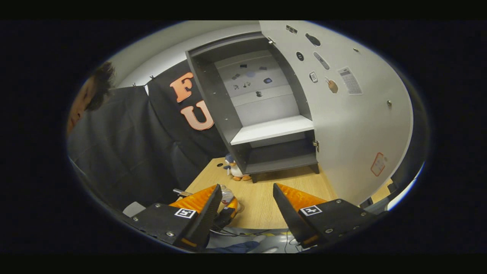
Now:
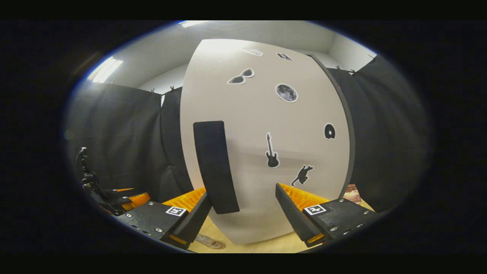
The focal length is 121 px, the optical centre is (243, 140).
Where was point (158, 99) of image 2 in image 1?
[143, 89]
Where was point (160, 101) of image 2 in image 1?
[145, 91]
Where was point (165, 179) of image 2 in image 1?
[175, 156]
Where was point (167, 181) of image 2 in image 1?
[178, 158]
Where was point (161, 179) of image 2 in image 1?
[171, 158]
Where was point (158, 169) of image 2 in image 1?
[166, 149]
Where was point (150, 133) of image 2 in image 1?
[147, 120]
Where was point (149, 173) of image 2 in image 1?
[159, 157]
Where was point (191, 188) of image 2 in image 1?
[201, 156]
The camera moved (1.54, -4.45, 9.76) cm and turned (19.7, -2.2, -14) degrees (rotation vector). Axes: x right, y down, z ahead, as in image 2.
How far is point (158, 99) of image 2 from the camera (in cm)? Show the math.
In image 1: (143, 89)
Lens distortion: too large to triangulate
Depth by eye ~ 97.5 cm
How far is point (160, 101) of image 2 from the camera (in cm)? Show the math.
In image 1: (145, 91)
Lens distortion: too large to triangulate
Depth by eye ~ 99.1 cm
